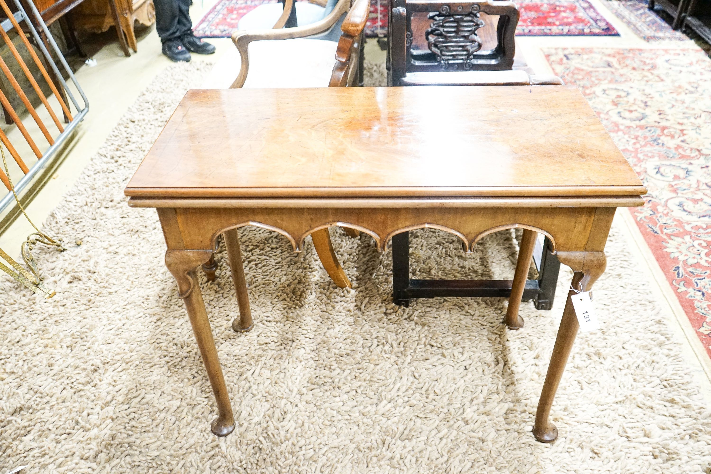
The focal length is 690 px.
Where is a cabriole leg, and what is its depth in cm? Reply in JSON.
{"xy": [201, 328], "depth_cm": 137.5}
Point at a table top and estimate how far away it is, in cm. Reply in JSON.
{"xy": [385, 146], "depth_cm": 127.4}
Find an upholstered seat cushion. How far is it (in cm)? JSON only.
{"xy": [277, 65], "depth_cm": 214.6}
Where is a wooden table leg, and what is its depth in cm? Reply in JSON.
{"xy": [566, 337], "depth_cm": 134.1}
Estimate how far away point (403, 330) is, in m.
1.750
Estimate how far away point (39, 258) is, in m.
2.024
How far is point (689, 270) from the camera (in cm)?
190.2
